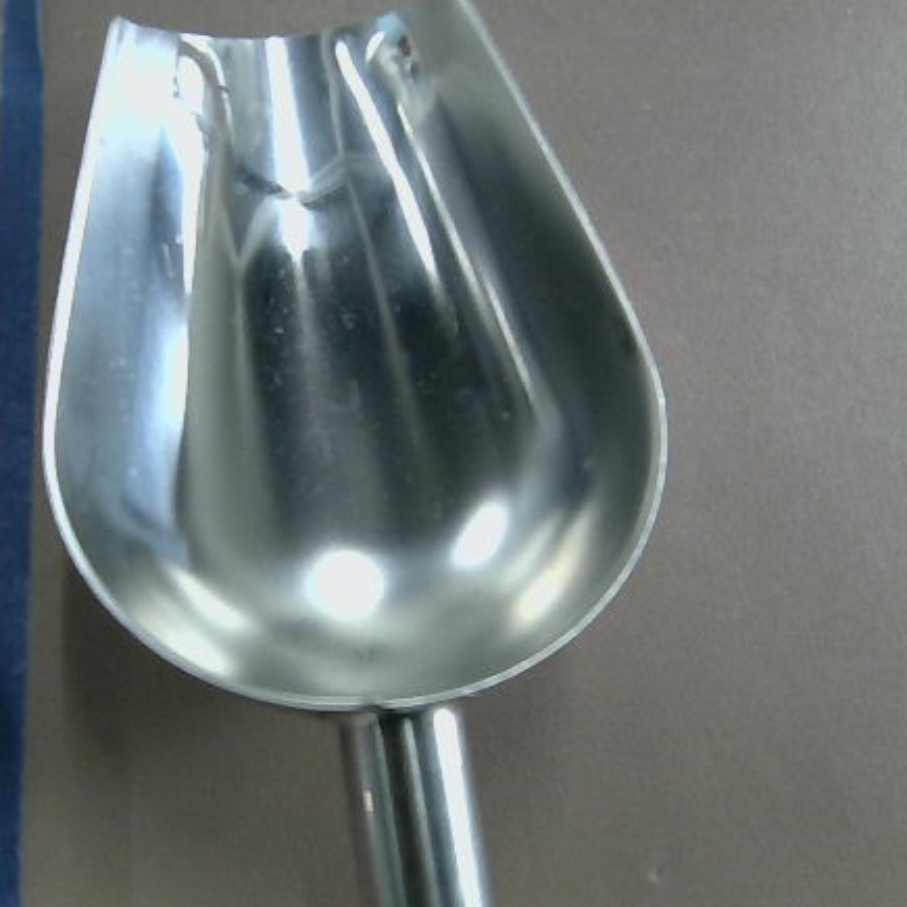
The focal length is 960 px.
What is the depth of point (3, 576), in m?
0.190
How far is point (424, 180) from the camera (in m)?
0.200
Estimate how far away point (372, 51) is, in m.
0.208
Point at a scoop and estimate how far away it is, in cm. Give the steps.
Pixel: (355, 403)
Edges: (354, 23), (354, 816)
Size in pixels = 816 - 23 = 793 px
Physical size ~ 16.5 cm
Depth = focal length * physical size / size in pixels = 960 * 16.5 / 793 = 20.0 cm
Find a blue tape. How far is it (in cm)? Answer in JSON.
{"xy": [13, 334], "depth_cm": 19.9}
